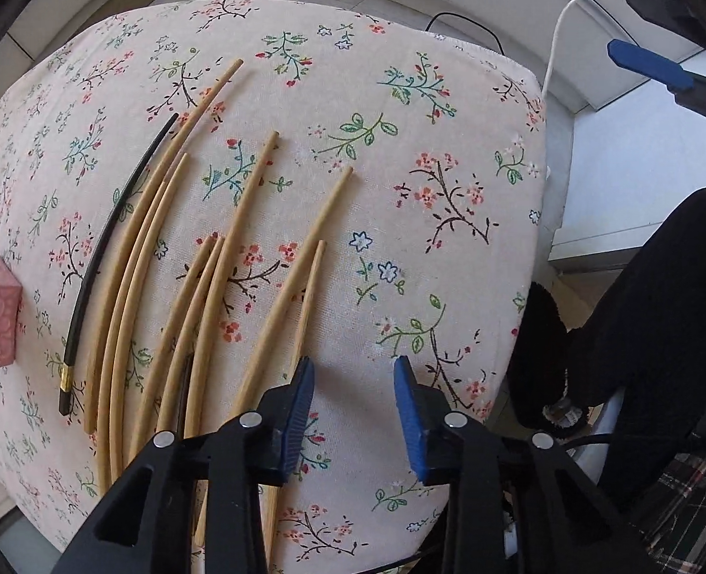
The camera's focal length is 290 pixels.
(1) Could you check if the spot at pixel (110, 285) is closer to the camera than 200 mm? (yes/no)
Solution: Yes
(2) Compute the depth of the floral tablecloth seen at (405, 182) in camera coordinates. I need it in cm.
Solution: Depth: 11.6 cm.
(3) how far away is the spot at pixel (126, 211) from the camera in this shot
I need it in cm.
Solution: Approximately 9.8 cm.
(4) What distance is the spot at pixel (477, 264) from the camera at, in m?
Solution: Approximately 0.118 m.
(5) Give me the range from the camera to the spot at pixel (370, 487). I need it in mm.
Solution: Looks like 108 mm.
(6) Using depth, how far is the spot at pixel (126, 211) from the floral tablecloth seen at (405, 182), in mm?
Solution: approx 124 mm
